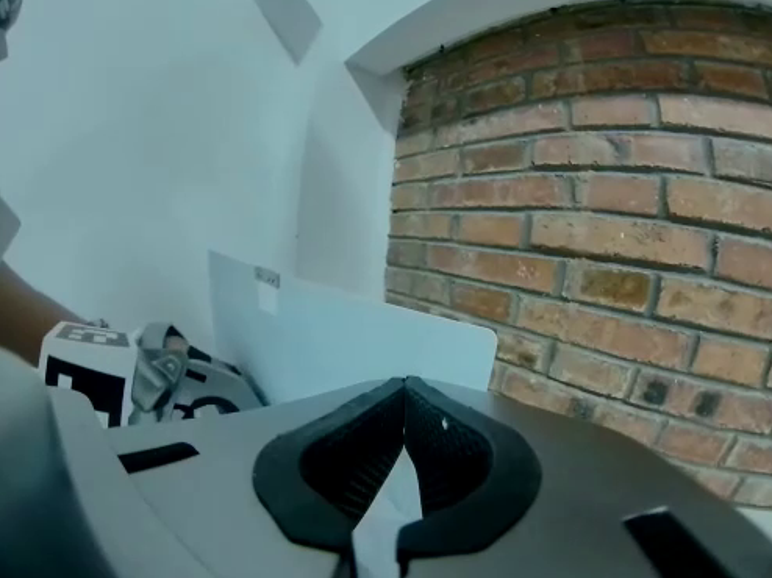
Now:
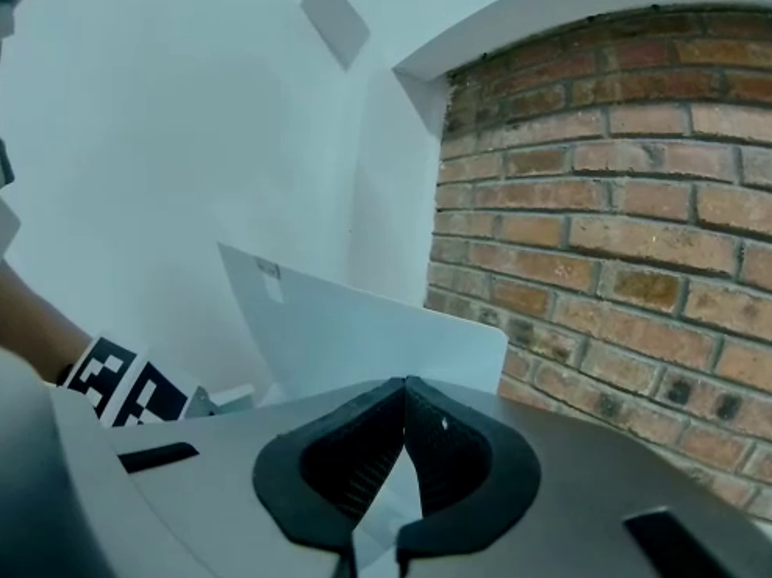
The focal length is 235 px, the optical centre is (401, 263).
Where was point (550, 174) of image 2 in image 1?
[509, 170]
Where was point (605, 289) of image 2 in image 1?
[571, 290]
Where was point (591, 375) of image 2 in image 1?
[560, 380]
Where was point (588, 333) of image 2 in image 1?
[555, 336]
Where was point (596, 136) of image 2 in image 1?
[557, 129]
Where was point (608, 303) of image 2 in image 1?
[575, 304]
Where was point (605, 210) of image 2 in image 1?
[568, 206]
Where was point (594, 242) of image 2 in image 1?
[558, 241]
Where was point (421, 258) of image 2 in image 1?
[377, 262]
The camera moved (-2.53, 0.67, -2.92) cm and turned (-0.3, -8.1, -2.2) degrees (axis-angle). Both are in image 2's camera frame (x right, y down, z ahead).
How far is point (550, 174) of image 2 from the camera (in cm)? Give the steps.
Match in image 1: (509, 170)
Lens distortion: too large to triangulate
Depth by eye ≈ 33.1 cm
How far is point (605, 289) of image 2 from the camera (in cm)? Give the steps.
Match in image 1: (571, 290)
Lens distortion: too large to triangulate
Depth by eye ≈ 26.7 cm
